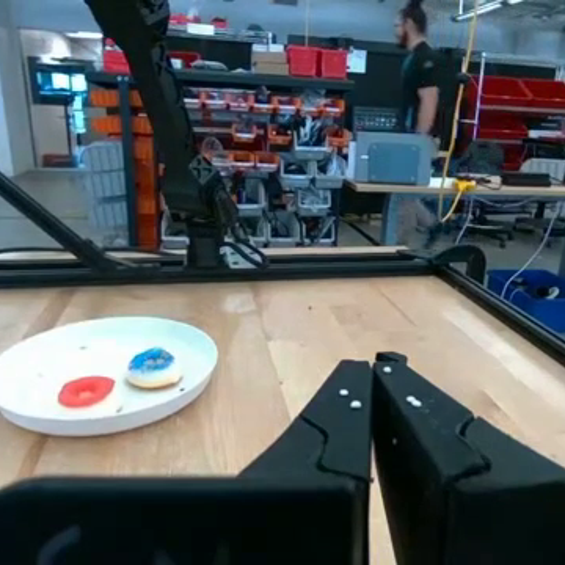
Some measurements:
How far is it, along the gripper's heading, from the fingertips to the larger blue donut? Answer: 12.1 inches
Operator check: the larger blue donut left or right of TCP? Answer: left
